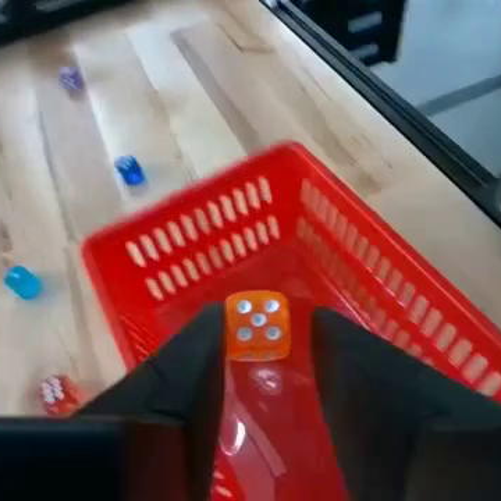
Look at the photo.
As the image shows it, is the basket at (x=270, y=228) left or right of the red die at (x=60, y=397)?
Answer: right
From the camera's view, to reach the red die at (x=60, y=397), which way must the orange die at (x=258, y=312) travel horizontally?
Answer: left
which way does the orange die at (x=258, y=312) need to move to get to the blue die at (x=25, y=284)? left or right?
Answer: left
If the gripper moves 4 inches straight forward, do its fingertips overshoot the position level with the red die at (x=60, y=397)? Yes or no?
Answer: yes
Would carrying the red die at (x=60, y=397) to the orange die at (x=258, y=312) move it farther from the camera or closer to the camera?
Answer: closer
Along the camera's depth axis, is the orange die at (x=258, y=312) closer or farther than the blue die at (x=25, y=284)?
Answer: closer
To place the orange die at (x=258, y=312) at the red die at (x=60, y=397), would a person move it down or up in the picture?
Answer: down
